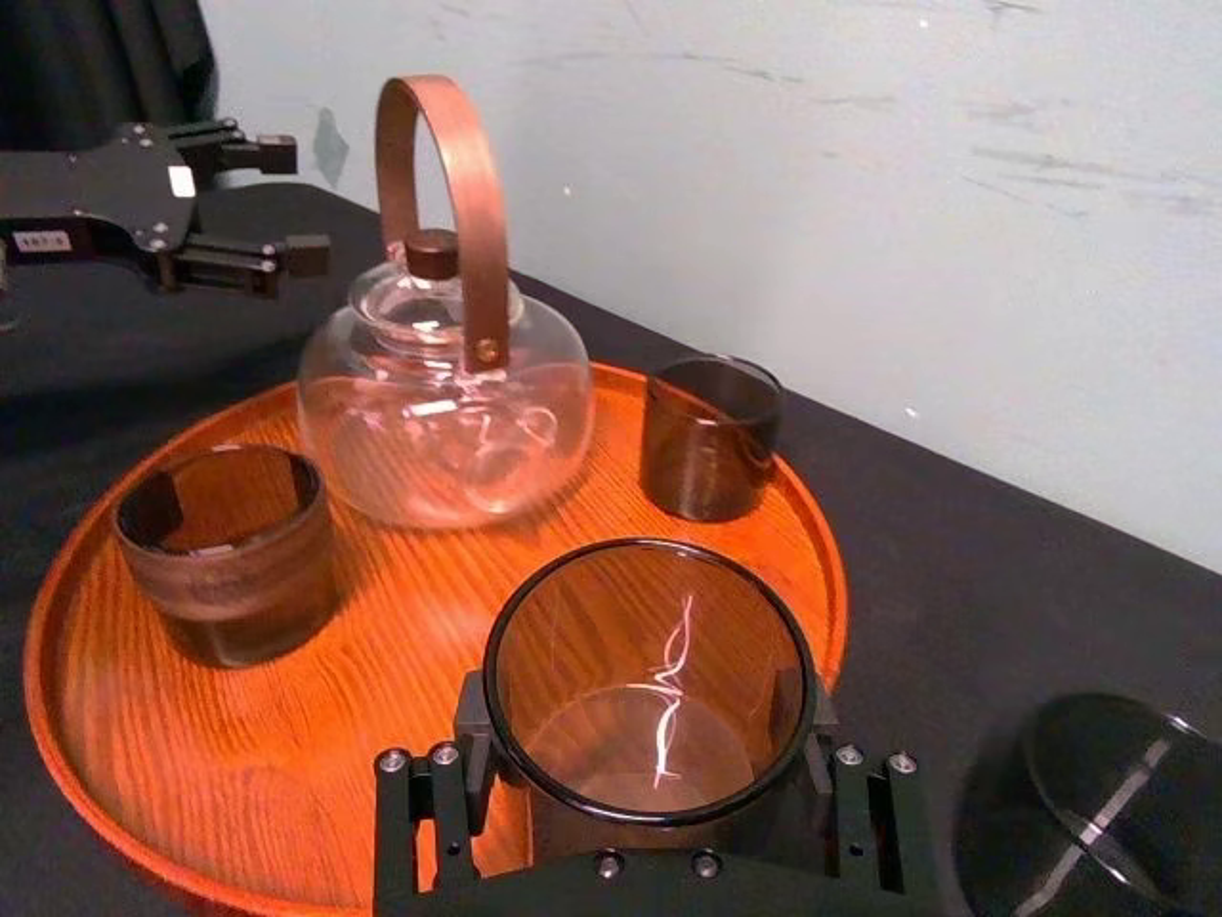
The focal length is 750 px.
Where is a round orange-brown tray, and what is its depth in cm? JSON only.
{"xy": [226, 782], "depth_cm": 24.7}
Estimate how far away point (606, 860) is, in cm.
12.4
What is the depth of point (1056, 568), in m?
0.358
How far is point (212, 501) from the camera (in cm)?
30.7
